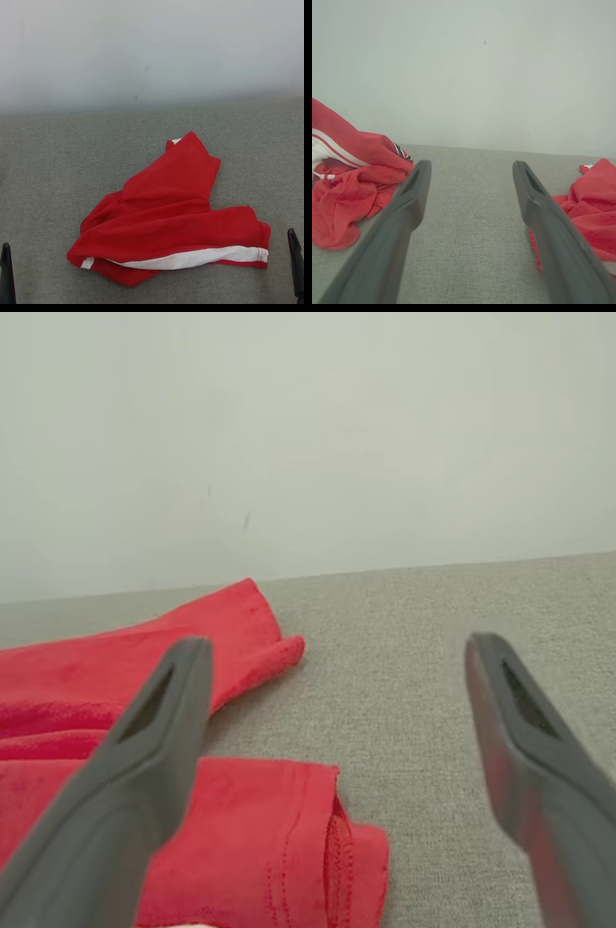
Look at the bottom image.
depth from camera for the point at [299, 580]
Measure in millimeters. Tell me briefly.
It's about 502 millimeters away.
depth from camera for the point at [200, 319]
Measure in millimeters. Tell me briefly.
It's about 617 millimeters away.
depth from camera for the point at [197, 836]
Measure in millimeters. Tell me briefly.
It's about 227 millimeters away.
depth from camera for the point at [427, 424]
Measure in millimeters. Tell me briefly.
It's about 627 millimeters away.
